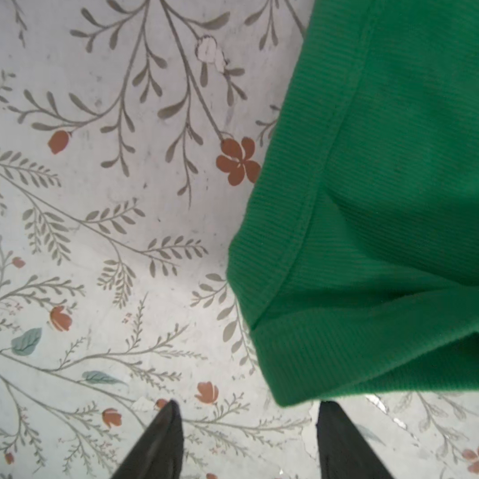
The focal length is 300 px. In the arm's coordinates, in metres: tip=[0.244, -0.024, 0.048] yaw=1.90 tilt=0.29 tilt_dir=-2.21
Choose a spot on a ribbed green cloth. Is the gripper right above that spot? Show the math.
Ribbed green cloth: at (472, 241)
Where the gripper would land: (268, 342)
Offset right in the image ~ 0.076 m
Offset up in the image ~ 0.047 m
Image right, in the arm's axes = (cos(yaw), sin(yaw)) = (cos(1.90), sin(1.90)) = (-0.323, 0.946)
Image up, in the arm's axes = (-sin(yaw), cos(yaw)) = (-0.946, -0.323)
Move = offset right * image right + offset up * image up = 0.076 * (-0.323, 0.946) + 0.047 * (-0.946, -0.323) = (-0.069, 0.057) m
New position = tip + move = (0.244, -0.024) + (-0.069, 0.057) = (0.175, 0.033) m
Distance to move = sqrt((-0.069)**2 + 0.057**2) = 0.089 m
Lined up (within 0.02 m)? 0.089 >= 0.02, so no
